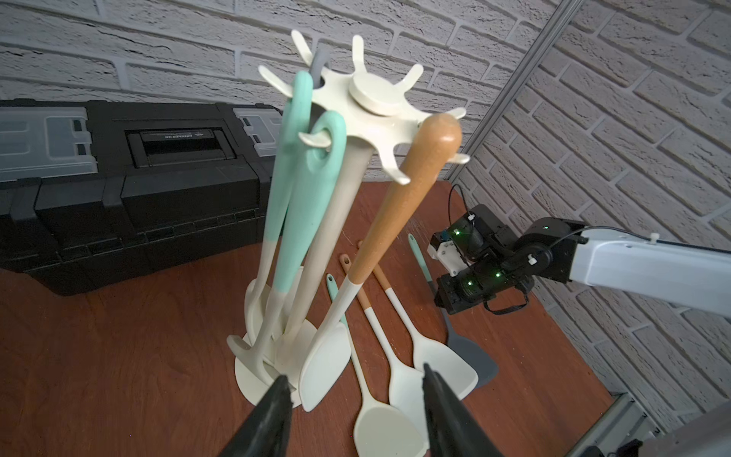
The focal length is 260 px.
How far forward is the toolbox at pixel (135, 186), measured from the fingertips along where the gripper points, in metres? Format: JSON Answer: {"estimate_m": 0.247}
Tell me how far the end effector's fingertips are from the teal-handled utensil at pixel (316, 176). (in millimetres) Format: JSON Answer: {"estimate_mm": 76}
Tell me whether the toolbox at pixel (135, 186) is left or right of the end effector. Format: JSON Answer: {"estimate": "left"}
